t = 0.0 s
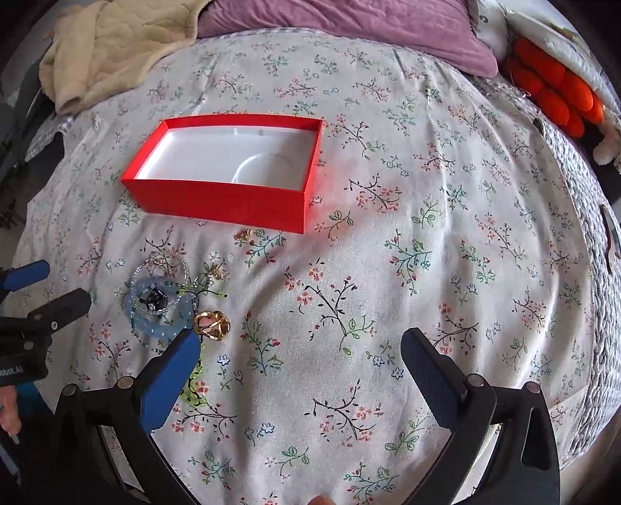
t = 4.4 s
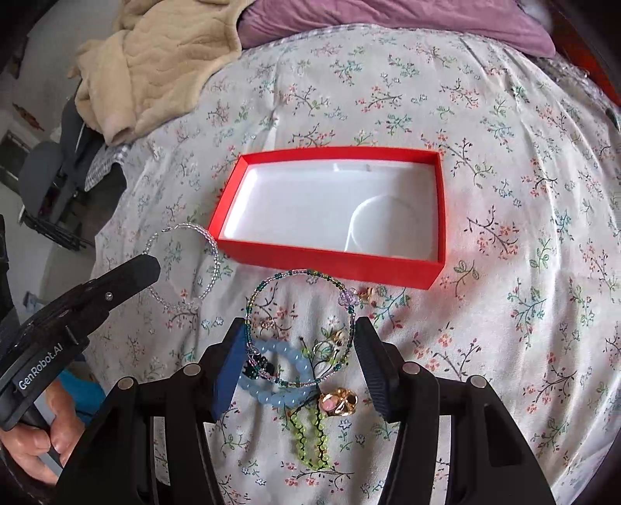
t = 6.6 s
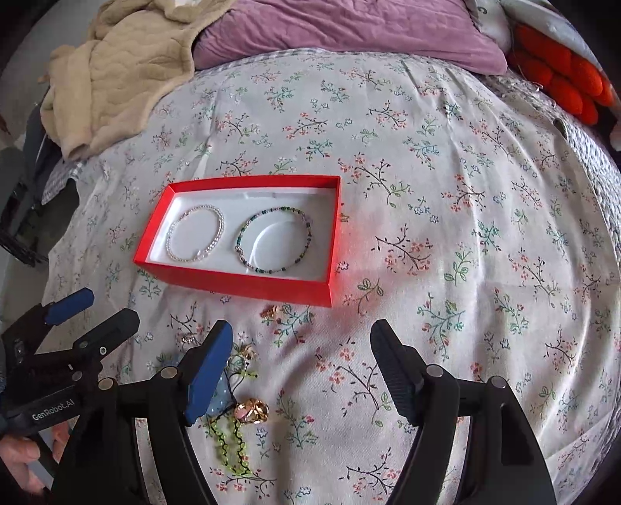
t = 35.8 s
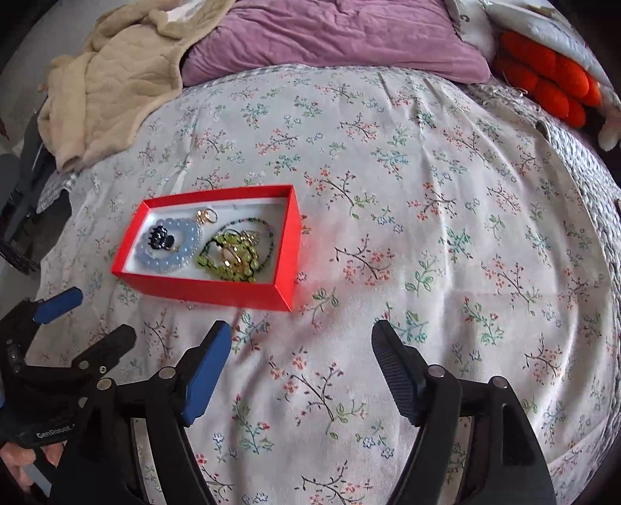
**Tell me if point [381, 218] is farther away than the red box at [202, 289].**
Yep

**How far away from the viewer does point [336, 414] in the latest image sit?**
Its depth is about 152 mm.

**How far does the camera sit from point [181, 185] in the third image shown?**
Roughly 216 mm from the viewpoint.

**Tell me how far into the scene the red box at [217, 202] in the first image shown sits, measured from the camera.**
About 183 mm.

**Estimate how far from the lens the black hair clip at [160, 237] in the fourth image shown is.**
Around 201 mm.

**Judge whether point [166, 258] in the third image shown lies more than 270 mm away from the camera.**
Nope

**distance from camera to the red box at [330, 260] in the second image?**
Approximately 161 mm.

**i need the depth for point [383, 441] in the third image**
Its depth is about 138 mm.

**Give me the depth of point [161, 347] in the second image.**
Roughly 233 mm.

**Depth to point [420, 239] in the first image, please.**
That's 199 mm.

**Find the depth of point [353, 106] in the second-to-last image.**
Somewhere near 278 mm.

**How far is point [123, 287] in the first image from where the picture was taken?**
About 188 mm.

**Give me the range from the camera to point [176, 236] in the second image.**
Point [176, 236] in the second image sits about 279 mm away.

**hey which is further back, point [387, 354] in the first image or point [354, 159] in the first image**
Point [354, 159] in the first image, I'd say.

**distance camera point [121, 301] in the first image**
It's roughly 183 mm from the lens.

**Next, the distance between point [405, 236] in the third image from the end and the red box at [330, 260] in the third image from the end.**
Looks like 56 mm.

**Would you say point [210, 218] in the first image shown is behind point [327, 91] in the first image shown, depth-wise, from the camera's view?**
Nope

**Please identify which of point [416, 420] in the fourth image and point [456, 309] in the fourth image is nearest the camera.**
Point [416, 420] in the fourth image.

